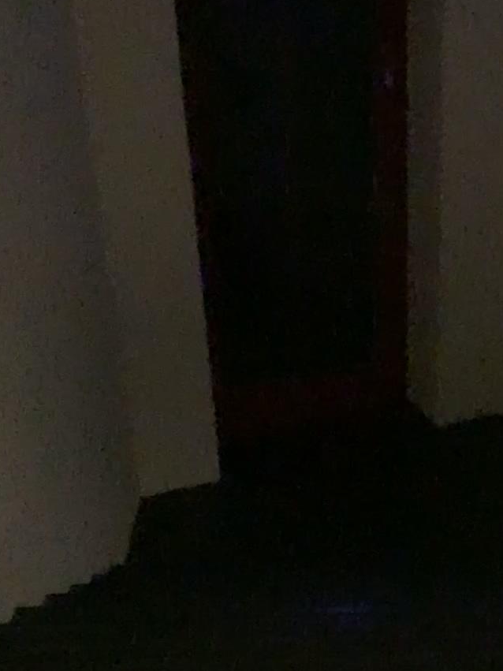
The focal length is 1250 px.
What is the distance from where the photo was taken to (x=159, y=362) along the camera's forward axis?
505cm

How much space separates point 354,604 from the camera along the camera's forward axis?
114 inches

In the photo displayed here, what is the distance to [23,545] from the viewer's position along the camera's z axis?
10.8 ft

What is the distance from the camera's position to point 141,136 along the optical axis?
4632 mm

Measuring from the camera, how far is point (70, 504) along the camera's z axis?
3.92 m
